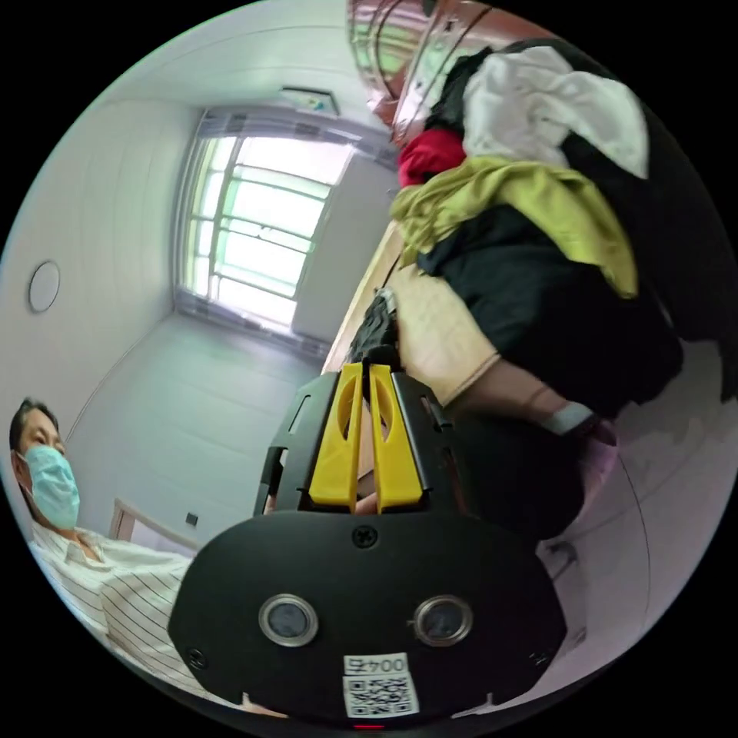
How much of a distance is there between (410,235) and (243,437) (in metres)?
2.515

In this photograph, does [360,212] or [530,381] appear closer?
[530,381]

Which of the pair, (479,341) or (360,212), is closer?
(479,341)

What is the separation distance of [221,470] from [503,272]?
2586 mm

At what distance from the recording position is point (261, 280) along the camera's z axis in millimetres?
2697

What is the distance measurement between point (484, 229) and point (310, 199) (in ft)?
8.681

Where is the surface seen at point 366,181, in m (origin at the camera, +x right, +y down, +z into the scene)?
(-0.049, -2.037, 1.732)

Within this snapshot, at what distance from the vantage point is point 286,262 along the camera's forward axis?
2.530m

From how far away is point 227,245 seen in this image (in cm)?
227.7

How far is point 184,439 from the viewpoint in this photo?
5.759ft

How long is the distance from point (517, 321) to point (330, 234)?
2.593m

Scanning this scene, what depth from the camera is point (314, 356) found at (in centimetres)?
329.6

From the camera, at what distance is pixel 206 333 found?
8.879 ft

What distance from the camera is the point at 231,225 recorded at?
2.069 m

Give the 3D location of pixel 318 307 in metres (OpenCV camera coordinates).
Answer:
(-0.722, -0.917, 2.829)

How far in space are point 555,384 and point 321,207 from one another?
2.788 metres

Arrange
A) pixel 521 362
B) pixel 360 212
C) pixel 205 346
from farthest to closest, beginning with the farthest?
pixel 205 346 → pixel 360 212 → pixel 521 362

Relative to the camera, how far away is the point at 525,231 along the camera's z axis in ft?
0.576

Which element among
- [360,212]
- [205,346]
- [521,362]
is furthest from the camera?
[205,346]

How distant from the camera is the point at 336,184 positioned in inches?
69.64

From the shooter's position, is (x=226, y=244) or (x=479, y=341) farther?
(x=226, y=244)

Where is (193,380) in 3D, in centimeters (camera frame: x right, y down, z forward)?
(-229.7, 7.5, 221.2)

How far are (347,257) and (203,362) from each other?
7.772 ft
